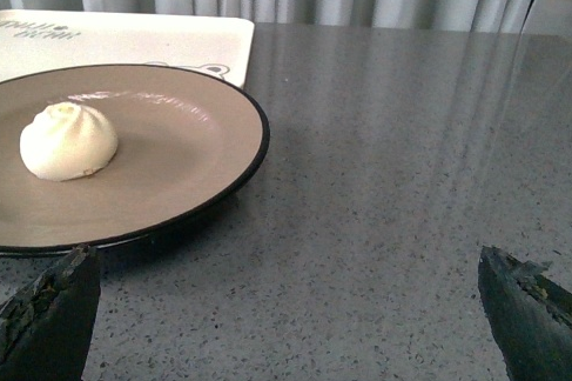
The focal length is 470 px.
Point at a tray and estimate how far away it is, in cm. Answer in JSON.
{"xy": [135, 42], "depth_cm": 60.4}
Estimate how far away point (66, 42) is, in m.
0.609
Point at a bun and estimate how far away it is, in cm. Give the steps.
Pixel: (71, 140)
Edge pixels: (21, 151), (115, 130)
Size in the image = √((115 - 21)² + (151 - 130)²) = 96 px
True size ≈ 5.7 cm
Distance = focal length · true size / size in the image = 470 · 5.7 / 96 = 27.9 cm
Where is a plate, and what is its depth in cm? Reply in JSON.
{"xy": [183, 142], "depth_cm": 32.1}
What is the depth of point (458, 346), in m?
0.213
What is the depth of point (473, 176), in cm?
34.2
